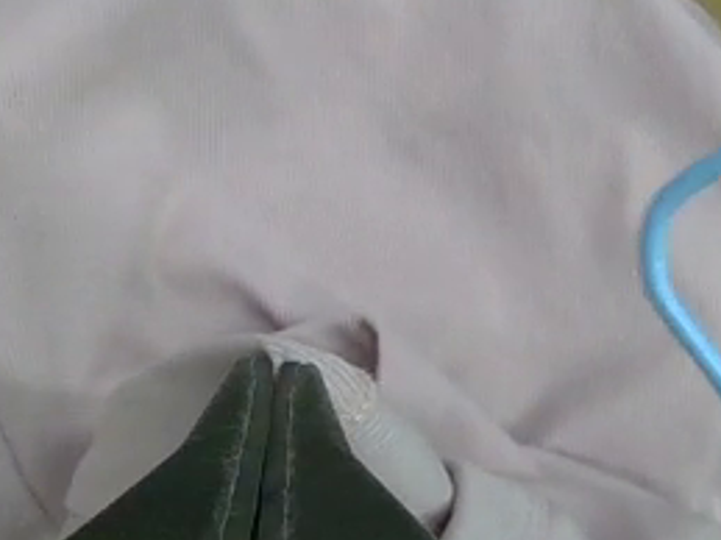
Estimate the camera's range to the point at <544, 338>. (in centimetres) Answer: Around 32.5 cm
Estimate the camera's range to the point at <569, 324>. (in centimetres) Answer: Around 32.4 cm
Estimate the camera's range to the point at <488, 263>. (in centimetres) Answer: Around 32.1 cm
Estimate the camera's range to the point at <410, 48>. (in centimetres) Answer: Around 30.7 cm
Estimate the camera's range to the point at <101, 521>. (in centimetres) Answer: Around 9.1 cm
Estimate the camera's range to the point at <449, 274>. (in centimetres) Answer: Around 31.8 cm
